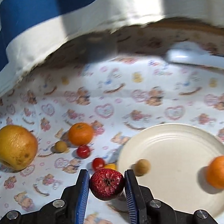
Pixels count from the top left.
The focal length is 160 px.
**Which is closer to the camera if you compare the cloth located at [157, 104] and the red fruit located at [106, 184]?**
Comparing the cloth located at [157, 104] and the red fruit located at [106, 184], the smaller distance from the camera belongs to the red fruit.

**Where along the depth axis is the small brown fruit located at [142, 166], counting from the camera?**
The distance from the camera to the small brown fruit located at [142, 166] is 22.4cm.

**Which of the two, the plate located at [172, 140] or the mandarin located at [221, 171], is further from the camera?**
Comparing the plate located at [172, 140] with the mandarin located at [221, 171], the object at greater depth is the plate.

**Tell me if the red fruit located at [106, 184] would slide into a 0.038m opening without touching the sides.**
yes

